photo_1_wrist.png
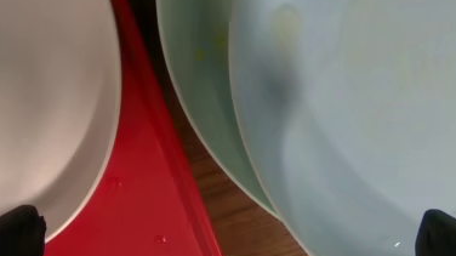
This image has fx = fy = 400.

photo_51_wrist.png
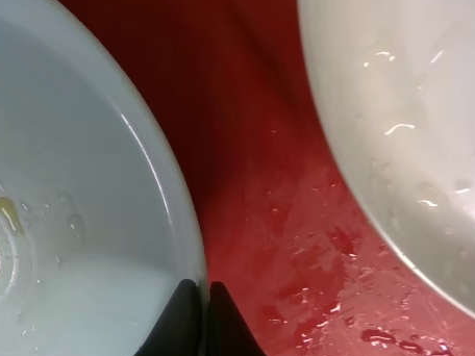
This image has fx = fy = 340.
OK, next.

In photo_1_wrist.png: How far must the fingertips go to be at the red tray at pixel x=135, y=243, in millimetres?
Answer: 97 mm
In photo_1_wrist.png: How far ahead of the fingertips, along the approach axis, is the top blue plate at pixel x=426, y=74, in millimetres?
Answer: 55 mm
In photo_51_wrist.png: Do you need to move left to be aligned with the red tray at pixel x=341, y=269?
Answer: no
